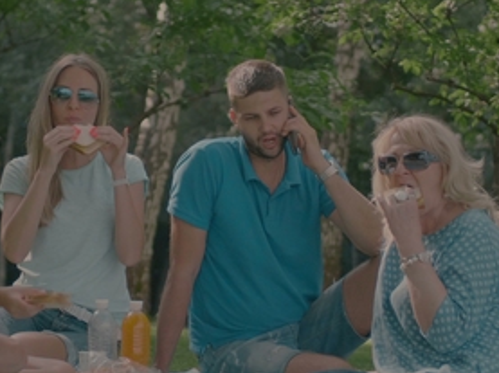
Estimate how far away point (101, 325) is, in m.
6.891
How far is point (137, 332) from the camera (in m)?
7.102
